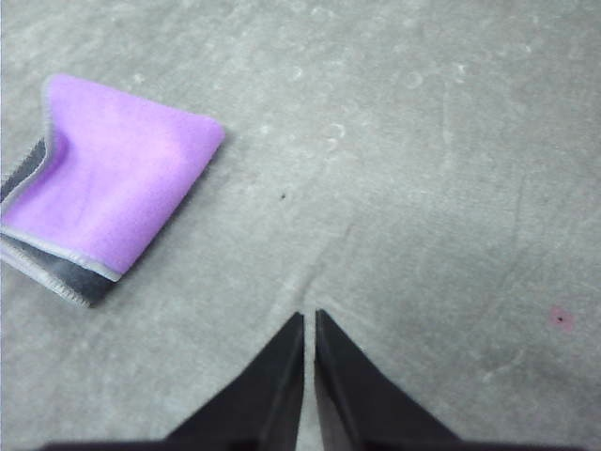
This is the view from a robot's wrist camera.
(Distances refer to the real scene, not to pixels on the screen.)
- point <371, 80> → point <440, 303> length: 15.8 centimetres
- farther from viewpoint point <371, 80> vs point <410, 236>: point <371, 80>
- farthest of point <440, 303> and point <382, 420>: point <440, 303>
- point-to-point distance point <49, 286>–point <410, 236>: 20.5 centimetres
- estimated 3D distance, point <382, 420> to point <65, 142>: 28.6 centimetres
